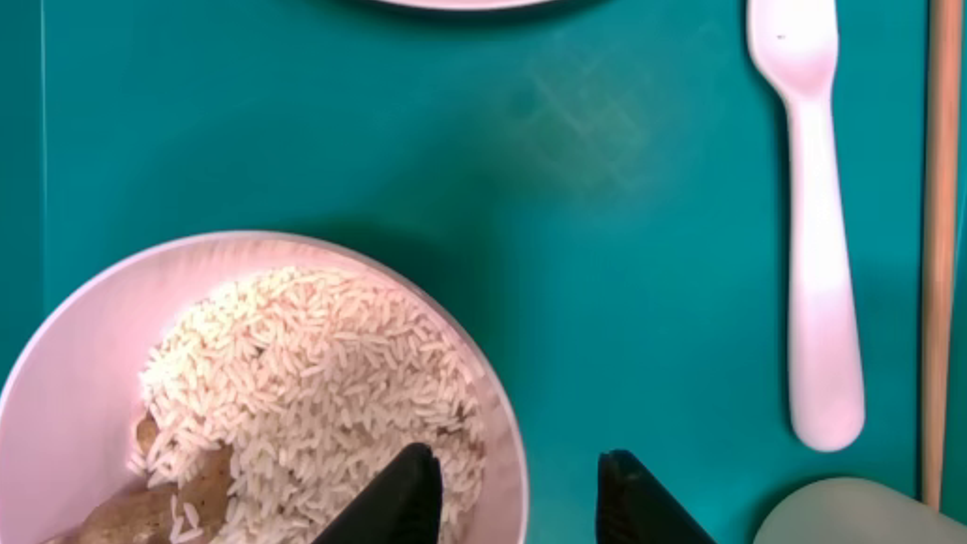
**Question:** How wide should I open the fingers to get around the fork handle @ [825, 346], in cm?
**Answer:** 1.7 centimeters

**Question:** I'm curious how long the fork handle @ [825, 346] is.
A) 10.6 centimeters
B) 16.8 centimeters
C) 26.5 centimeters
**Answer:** A)

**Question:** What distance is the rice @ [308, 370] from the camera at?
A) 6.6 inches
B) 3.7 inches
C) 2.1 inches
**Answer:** A)

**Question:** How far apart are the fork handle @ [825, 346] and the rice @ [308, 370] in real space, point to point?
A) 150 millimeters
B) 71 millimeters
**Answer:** A)

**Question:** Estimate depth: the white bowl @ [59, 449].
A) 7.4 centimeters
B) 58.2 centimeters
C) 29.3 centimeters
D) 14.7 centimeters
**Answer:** D)

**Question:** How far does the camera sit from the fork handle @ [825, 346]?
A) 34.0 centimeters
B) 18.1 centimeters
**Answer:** B)

